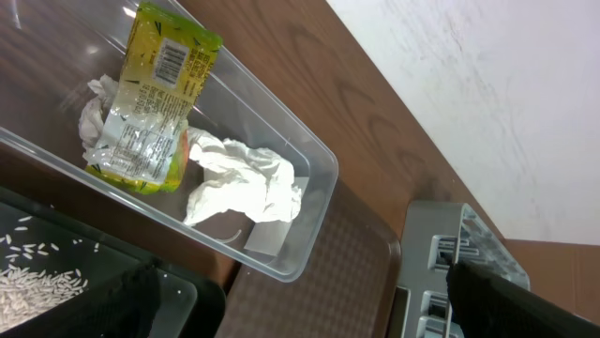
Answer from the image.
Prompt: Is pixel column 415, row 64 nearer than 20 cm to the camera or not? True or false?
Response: False

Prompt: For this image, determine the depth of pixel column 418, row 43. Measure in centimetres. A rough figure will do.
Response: 49 cm

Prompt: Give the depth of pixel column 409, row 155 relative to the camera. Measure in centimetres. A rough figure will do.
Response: 61 cm

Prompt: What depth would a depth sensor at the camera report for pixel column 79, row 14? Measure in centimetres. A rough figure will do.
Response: 25 cm

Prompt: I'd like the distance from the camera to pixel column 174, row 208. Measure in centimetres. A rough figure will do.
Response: 29 cm

